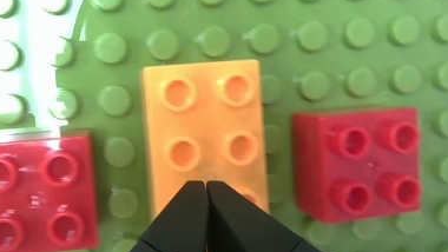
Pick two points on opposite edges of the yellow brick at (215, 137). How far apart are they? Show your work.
Actual size ≈ 3.3 cm
Edge pixels: (147, 142), (264, 134)
Size in the image = √((264 - 147)² + (142 - 134)²) = 117 px
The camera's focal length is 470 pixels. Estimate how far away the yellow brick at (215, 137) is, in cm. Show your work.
Distance = focal length · actual size / size in the image = 470 · 3.3 / 117 = 13.3 cm
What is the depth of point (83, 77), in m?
0.150
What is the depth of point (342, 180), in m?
0.145
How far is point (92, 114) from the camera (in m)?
0.151
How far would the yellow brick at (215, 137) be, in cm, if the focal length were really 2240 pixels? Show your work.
Distance = focal length · actual size / size in the image = 2240 · 3.3 / 117 = 63.2 cm
